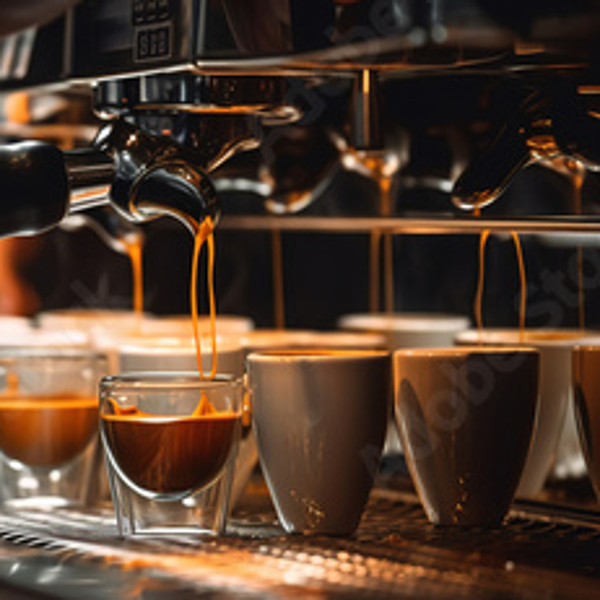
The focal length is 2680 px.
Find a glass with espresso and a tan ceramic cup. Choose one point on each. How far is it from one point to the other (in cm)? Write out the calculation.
Glass with espresso: at (170, 450), depth ≈ 103.4 cm
Tan ceramic cup: at (320, 432), depth ≈ 104.1 cm
Difference in the image plane ≈ 5.9 cm
Depth difference = 104.1 - 103.4 = 0.7 cm
Total distance = sqrt(difference in the image plane^2 + depth difference^2) = sqrt(5.9^2 + 0.7^2) = 5.9 cm
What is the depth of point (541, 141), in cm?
102.2
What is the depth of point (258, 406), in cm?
105.9
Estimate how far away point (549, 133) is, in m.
1.02
